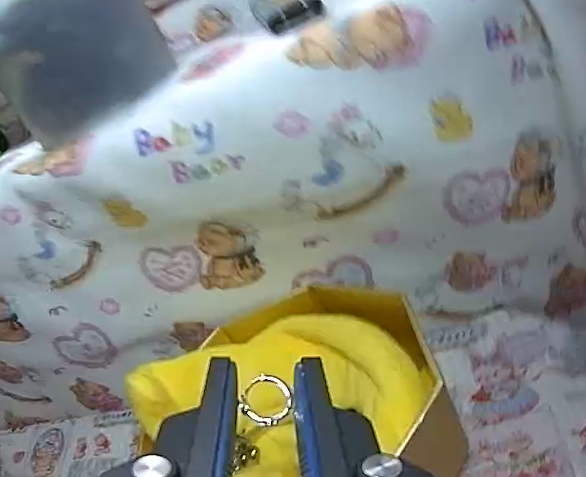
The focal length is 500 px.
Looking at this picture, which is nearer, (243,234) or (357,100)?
(357,100)

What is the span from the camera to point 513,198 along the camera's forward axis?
0.19 metres

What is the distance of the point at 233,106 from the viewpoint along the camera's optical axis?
0.17 meters

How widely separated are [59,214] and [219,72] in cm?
9.3

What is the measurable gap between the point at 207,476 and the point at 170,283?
0.483 ft

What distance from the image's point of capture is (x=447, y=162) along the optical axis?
0.18 m

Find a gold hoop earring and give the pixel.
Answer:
[266,399]

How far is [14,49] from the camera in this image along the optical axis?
6.79 inches

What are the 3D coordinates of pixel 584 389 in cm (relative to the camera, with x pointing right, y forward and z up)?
(11.9, 17.2, -6.0)

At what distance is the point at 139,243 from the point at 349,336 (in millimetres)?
96

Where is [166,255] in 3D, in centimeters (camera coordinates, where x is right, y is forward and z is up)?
(-5.4, 21.0, -0.7)

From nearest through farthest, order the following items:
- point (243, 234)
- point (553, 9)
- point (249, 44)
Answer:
point (553, 9) < point (249, 44) < point (243, 234)

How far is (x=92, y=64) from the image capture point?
0.603 ft

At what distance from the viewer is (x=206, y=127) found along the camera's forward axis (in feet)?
0.56

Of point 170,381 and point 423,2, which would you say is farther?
point 170,381

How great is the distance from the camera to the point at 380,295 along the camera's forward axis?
19.2 cm

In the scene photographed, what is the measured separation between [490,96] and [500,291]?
9.4cm

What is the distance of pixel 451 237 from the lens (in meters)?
0.20
